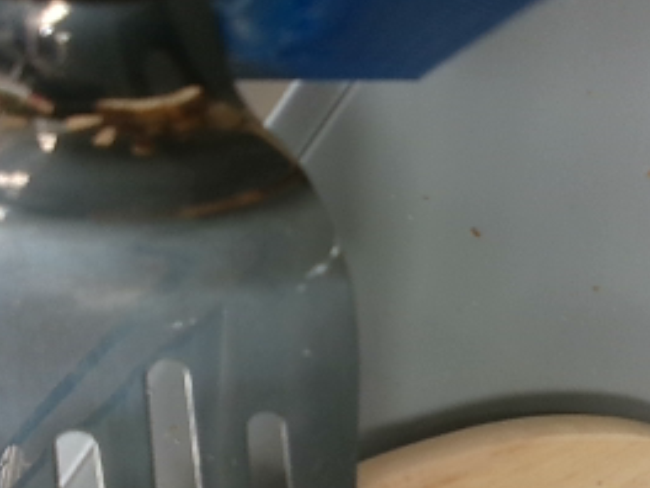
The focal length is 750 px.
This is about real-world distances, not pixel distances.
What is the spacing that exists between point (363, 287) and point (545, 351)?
0.04 meters

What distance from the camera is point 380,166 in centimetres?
14.5

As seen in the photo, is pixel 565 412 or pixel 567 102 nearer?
pixel 567 102

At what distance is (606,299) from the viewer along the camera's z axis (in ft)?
0.53

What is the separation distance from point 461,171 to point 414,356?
4.0 centimetres

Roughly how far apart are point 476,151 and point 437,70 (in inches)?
0.70

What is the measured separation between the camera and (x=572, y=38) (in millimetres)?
145

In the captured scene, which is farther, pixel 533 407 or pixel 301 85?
pixel 533 407

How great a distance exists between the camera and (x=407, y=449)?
0.15 metres

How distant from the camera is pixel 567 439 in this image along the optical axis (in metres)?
0.15

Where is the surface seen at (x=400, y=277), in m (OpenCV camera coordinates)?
(0.015, 0.007, 0.152)

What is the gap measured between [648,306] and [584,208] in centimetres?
2.9

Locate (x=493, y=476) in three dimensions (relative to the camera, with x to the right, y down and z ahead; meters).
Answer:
(0.034, 0.046, 0.149)

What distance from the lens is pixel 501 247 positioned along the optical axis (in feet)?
0.51

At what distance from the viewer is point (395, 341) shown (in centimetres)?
15.6

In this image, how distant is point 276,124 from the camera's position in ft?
0.46

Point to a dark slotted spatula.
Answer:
(168, 336)
